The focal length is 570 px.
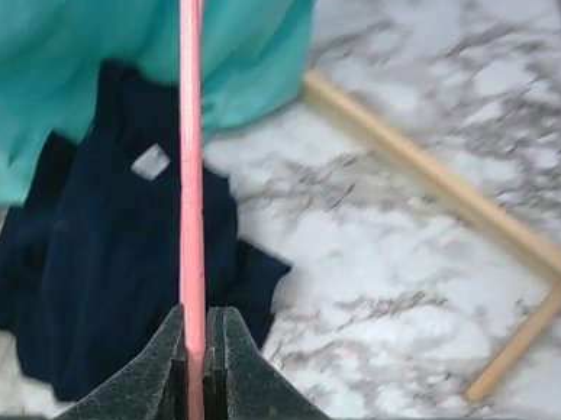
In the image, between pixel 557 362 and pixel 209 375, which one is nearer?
pixel 209 375

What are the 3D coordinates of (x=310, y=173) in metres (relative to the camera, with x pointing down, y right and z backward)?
(-0.038, 0.030, -0.598)

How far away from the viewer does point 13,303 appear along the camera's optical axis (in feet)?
1.754

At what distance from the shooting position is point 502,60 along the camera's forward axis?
0.620 metres

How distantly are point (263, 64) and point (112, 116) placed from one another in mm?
163

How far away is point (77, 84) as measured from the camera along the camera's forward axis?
57.4 centimetres

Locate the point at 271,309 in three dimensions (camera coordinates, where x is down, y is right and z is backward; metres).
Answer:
(0.096, -0.009, -0.551)

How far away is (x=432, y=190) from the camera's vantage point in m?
0.566

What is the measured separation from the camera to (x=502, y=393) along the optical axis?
1.650 ft

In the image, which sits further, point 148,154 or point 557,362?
point 148,154

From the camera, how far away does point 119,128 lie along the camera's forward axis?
57.7 cm

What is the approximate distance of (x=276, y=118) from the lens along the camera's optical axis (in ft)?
2.051

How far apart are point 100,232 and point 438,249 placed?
0.315m

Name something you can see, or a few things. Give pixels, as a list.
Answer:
- pink hanger [190,113]

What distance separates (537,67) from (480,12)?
0.287 feet

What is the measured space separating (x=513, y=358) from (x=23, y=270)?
448mm

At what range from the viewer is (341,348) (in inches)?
20.93

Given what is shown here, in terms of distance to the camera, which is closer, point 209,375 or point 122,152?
point 209,375
